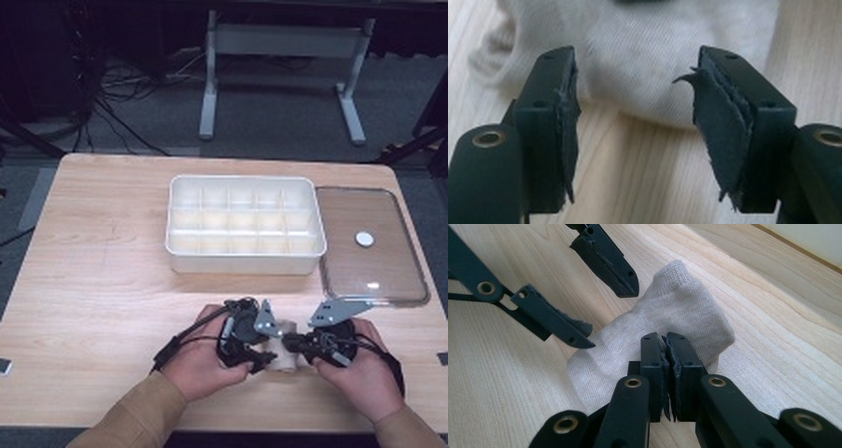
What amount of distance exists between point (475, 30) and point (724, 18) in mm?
95

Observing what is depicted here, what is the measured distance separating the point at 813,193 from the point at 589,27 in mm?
72

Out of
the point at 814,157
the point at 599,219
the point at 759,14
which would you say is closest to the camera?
the point at 814,157

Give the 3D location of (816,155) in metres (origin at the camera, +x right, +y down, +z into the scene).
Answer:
(0.030, 0.008, 0.071)

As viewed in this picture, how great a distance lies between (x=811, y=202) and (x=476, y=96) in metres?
0.11

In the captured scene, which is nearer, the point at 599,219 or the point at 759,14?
the point at 759,14

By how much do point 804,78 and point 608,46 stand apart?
7.6 centimetres

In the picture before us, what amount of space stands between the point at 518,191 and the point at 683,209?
0.08m

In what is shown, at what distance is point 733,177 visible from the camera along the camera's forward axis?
0.09 metres

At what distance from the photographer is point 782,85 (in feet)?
0.46

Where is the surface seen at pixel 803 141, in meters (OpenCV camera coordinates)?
(0.030, 0.005, 0.075)

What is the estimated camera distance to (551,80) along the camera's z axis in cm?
8.2

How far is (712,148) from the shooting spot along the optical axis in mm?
95

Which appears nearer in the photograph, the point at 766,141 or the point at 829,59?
the point at 766,141

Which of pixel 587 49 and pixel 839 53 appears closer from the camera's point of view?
pixel 587 49

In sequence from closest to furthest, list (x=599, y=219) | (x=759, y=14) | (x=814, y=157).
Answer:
(x=814, y=157) < (x=759, y=14) < (x=599, y=219)

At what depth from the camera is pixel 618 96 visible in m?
0.11

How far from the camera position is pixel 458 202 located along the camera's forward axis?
57 millimetres

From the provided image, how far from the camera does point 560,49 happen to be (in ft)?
0.32

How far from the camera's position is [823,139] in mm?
76

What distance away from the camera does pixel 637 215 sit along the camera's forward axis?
0.13 meters

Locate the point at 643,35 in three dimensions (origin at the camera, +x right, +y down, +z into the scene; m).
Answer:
(-0.001, -0.023, 0.113)

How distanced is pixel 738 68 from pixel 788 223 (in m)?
0.04
